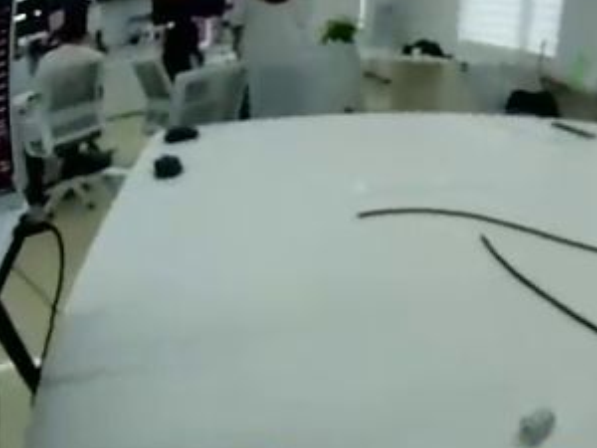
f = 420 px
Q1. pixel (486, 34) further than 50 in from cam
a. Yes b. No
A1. a. Yes

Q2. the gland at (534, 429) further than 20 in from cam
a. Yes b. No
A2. b. No

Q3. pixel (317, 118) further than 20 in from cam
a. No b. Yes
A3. b. Yes

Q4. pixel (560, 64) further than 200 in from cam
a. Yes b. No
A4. b. No

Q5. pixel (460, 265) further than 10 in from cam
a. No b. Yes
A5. b. Yes

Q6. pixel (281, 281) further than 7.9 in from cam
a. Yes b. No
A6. a. Yes

